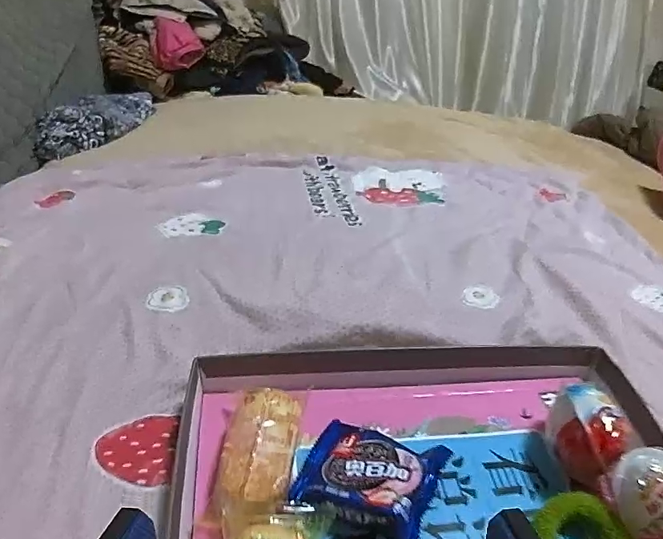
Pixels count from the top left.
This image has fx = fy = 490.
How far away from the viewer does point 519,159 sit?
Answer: Point 519,159 sits about 96.3 centimetres away.
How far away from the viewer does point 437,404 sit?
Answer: Point 437,404 sits about 31.6 centimetres away.
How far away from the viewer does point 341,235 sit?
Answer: Point 341,235 sits about 52.0 centimetres away.
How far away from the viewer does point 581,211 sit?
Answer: Point 581,211 sits about 67.9 centimetres away.
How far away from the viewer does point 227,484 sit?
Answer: Point 227,484 sits about 22.7 centimetres away.
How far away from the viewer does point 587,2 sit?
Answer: Point 587,2 sits about 224.7 centimetres away.
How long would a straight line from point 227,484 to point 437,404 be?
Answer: Close to 15.4 centimetres.
